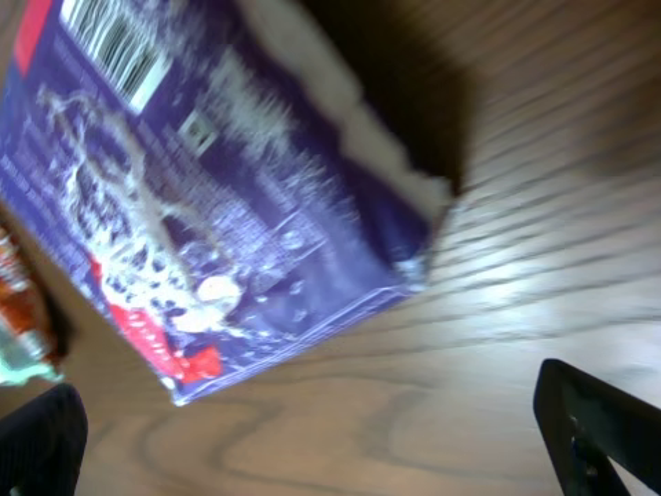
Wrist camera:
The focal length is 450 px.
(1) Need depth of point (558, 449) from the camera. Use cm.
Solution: The camera sees point (558, 449) at a depth of 9.1 cm.
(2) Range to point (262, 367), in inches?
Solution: Looking through the camera, point (262, 367) is about 5.4 in away.
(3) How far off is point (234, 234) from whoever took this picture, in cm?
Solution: From the viewpoint of this photo, point (234, 234) is 11.1 cm away.
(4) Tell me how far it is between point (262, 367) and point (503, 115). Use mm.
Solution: The real-world distance between point (262, 367) and point (503, 115) is approximately 102 mm.
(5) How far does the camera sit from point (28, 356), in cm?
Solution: In this image, the depth of point (28, 356) is roughly 31.1 cm.
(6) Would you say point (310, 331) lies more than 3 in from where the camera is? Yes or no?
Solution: yes
